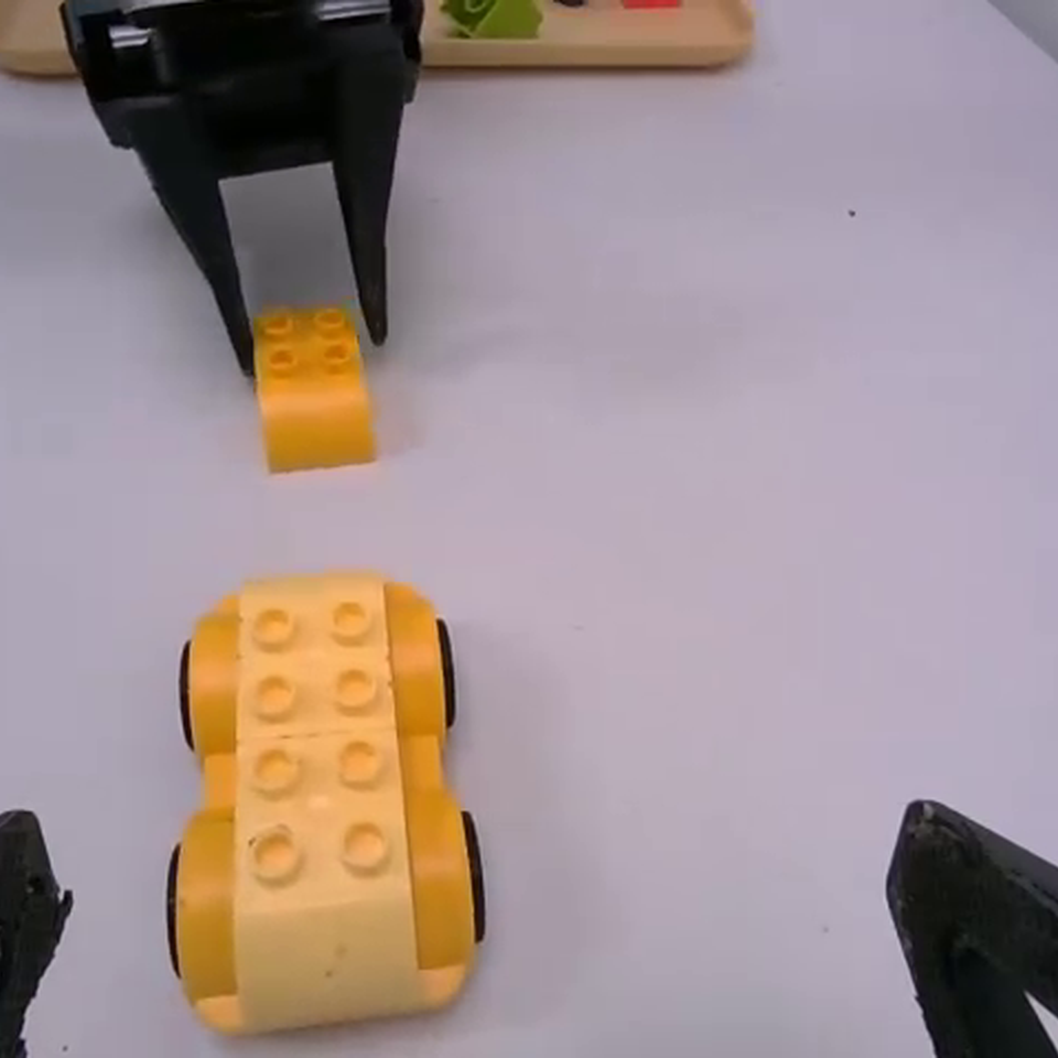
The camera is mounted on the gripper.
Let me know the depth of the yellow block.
Looks like 249 mm.
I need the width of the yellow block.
About 32 mm, judging by the image.
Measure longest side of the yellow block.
It's about 52 mm long.
